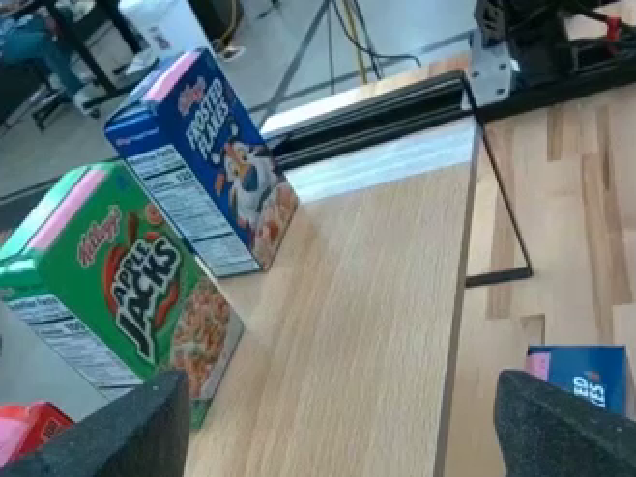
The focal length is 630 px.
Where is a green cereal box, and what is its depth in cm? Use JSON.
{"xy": [95, 275], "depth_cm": 27.5}
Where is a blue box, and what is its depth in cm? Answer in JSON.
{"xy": [180, 130], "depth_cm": 33.9}
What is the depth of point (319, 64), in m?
3.33
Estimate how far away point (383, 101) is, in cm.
76.0
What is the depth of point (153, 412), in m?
0.09
